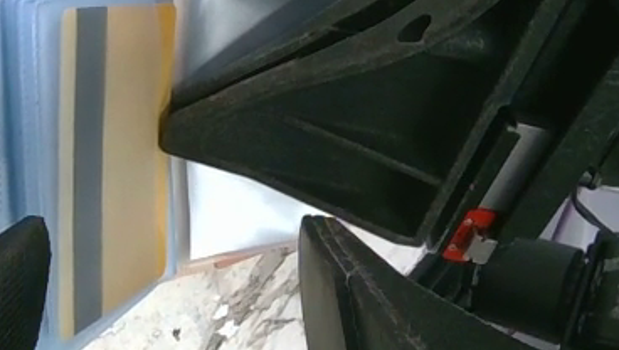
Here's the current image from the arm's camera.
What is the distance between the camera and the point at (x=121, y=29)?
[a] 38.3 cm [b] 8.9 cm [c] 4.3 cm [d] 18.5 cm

d

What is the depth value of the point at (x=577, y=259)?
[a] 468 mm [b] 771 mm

a

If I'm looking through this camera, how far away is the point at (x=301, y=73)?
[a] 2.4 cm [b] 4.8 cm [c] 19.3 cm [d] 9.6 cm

c

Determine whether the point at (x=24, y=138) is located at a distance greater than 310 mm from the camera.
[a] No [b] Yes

a

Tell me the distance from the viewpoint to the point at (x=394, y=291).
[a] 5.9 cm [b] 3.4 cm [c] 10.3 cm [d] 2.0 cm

c

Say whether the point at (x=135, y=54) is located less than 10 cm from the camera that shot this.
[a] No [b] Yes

a

